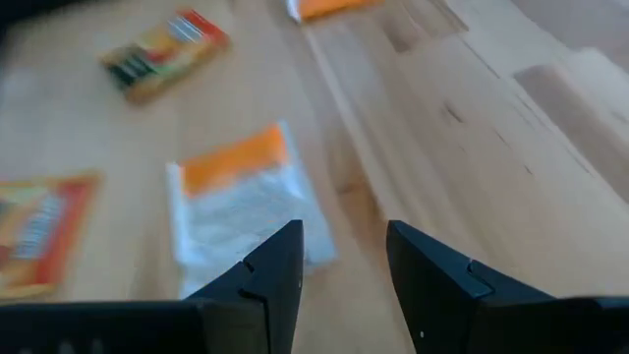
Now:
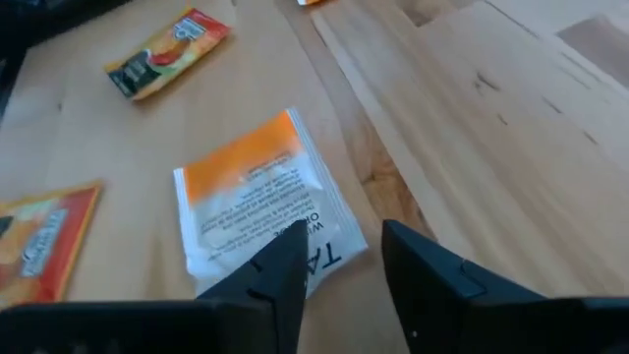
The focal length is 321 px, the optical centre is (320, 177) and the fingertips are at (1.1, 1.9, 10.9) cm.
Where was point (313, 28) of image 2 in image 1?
[304, 43]
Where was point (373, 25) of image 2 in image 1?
[360, 47]
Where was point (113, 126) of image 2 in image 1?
[109, 119]
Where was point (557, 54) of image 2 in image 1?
[511, 94]
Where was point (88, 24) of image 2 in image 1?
[81, 10]
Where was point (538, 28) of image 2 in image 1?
[498, 67]
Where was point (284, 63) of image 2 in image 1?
[276, 76]
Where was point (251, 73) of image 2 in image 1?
[245, 82]
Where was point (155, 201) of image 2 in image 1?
[150, 195]
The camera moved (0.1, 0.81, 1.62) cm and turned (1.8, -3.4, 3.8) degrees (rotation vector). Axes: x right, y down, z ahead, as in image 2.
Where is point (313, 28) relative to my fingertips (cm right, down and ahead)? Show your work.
Same point in image 1: (304, 43)
Lens distortion: small
With the camera's turn undone = (304, 43) rotated by (-1.8, 3.4, -3.8) degrees = (315, 56)
Parallax in y = 56 − 28 = 28 px
Pixels from centre = 56 − 177 = -121 px
Depth = (focal length × move down − pixels from centre × move ahead) ÷ parallax = (321 × 0.81 − (-121) × 1.62) ÷ 28 = (260.01 − (-196.02)) ÷ 28 = 456.03 ÷ 28 = 16.3 cm
Right of the camera = (x − centre x) × depth ÷ focal length = (313 − 320) × 16.3 ÷ 321 = -0.4 cm
Down from the camera = (y − centre y) × depth ÷ focal length = (28 − 177) × 16.3 ÷ 321 = -7.6 cm
Offset = (right, down, depth) − fingertips = (-0.4, -7.6, 16.3) − (1.1, 1.9, 10.9) = (-1.5, -9.5, 5.4) cm
Between the fingers? no
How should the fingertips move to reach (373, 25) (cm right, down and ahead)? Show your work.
Same point in image 1: (360, 47)
Lens distortion: small
With the camera's turn undone = (360, 47) rotated by (-1.8, 3.4, -3.8) degrees = (371, 55)
Parallax in y = 55 − 25 = 30 px
Pixels from centre = 55 − 177 = -122 px
Depth = (focal length × move down − pixels from centre × move ahead) ÷ parallax = (321 × 0.81 − (-122) × 1.62) ÷ 30 = (260.01 − (-197.64)) ÷ 30 = 457.65 ÷ 30 = 15.3 cm
Right of the camera = (x − centre x) × depth ÷ focal length = (373 − 320) × 15.3 ÷ 321 = 2.5 cm
Down from the camera = (y − centre y) × depth ÷ focal length = (25 − 177) × 15.3 ÷ 321 = -7.2 cm
Offset = (right, down, depth) − fingertips = (2.5, -7.2, 15.3) − (1.1, 1.9, 10.9) = (1.4, -9.1, 4.4) cm
Between the fingers? no
